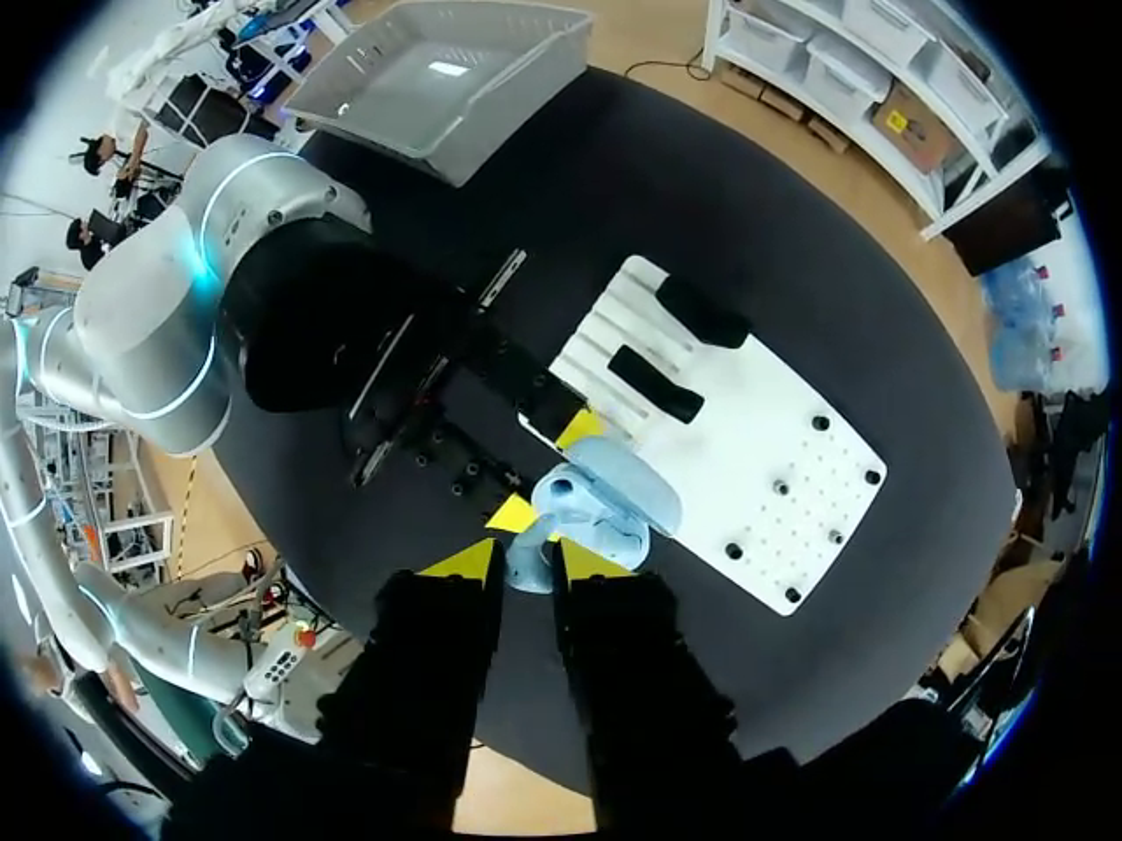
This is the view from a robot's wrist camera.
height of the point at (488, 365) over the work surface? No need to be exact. Its height is 137 millimeters.
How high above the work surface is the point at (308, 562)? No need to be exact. It's 0 millimeters up.
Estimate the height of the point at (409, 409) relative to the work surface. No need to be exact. Its height is 137 millimeters.
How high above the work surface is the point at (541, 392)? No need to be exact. It's 137 millimeters up.
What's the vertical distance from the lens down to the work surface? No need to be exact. It's 278 millimeters up.
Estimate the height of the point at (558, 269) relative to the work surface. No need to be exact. It's 0 millimeters up.
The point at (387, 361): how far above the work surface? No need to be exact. It's 145 millimeters up.
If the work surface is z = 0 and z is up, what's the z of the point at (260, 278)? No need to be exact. It's 214 millimeters up.
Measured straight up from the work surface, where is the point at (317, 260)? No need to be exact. Its height is 204 millimeters.
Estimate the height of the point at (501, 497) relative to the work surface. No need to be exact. Its height is 137 millimeters.
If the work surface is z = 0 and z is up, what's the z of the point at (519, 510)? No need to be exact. It's 136 millimeters up.
